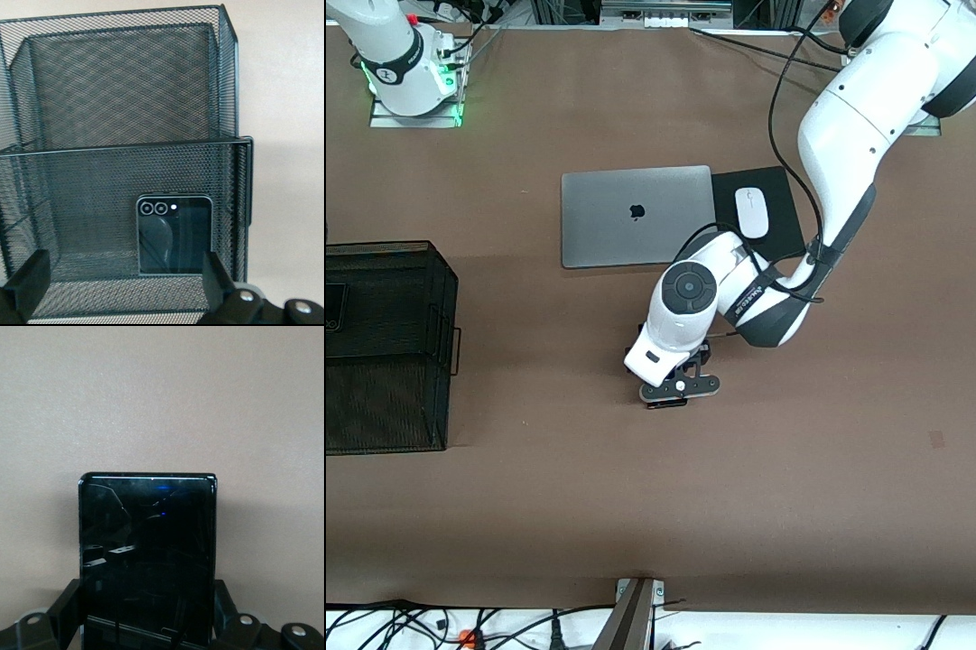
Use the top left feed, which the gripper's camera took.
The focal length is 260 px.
The camera's distance to the squarish black phone near 173,235 comes out to 25 centimetres.
Looking at the point at 216,40 and the point at 142,242, the camera sits closer to the point at 142,242.
The camera is separated from the point at 256,94 by 36 centimetres.
The distance of the point at 119,103 from the squarish black phone near 173,235 is about 20 centimetres.
The camera depth at the point at 67,283 is 34 centimetres.
From the viewpoint of this photo, the point at 175,51 is 35 centimetres away.
